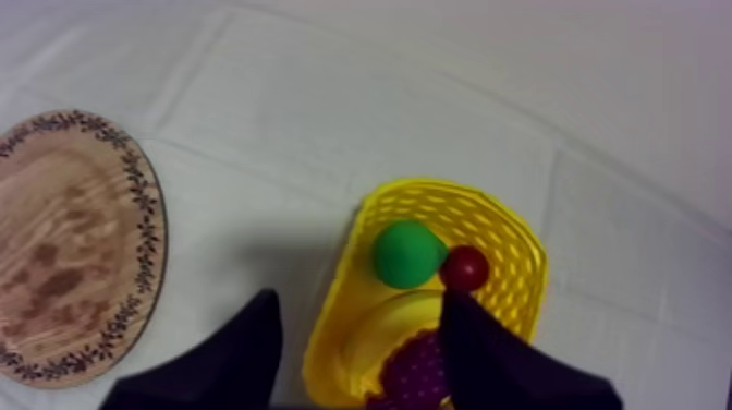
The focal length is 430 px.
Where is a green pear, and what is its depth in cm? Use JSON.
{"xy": [407, 253], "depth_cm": 37.0}
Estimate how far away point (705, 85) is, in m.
0.36
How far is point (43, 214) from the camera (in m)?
0.35
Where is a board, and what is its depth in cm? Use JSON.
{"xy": [65, 246], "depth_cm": 34.9}
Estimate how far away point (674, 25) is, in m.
0.32
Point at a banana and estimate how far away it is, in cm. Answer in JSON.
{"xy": [379, 326], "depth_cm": 39.1}
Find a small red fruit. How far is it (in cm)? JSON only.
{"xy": [466, 267], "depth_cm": 39.4}
